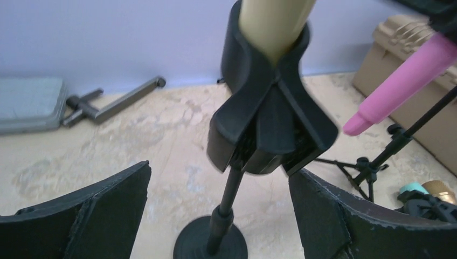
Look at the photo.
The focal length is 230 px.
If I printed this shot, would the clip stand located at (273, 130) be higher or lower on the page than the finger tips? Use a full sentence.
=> The clip stand located at (273, 130) is higher in the shot.
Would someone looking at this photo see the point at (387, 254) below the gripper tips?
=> Yes.
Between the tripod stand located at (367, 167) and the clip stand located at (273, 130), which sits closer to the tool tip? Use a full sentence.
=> Checking the tripod stand located at (367, 167) against the clip stand located at (273, 130), the one nearer my gripper is the clip stand.
